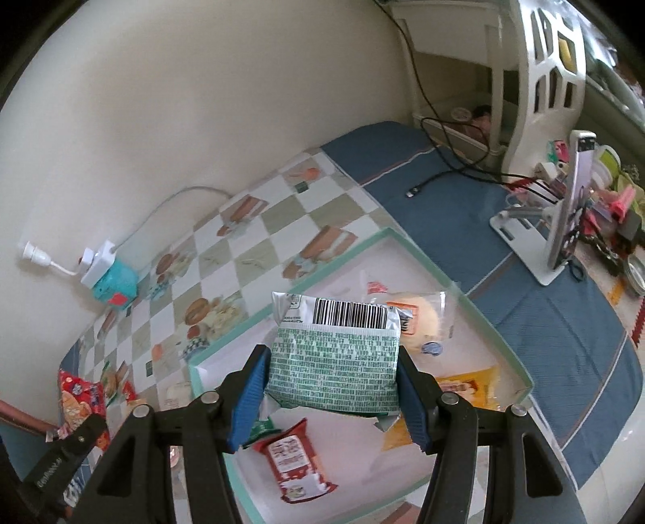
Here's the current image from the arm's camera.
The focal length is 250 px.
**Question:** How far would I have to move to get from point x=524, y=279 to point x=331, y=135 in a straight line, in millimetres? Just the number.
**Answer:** 434

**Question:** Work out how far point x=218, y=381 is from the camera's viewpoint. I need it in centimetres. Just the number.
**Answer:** 26.4

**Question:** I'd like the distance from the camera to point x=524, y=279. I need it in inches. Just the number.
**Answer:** 8.7

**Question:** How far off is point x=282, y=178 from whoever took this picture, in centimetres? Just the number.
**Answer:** 41.2

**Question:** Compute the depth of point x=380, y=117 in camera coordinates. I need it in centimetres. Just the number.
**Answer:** 44.6

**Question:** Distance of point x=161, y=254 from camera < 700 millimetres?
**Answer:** yes

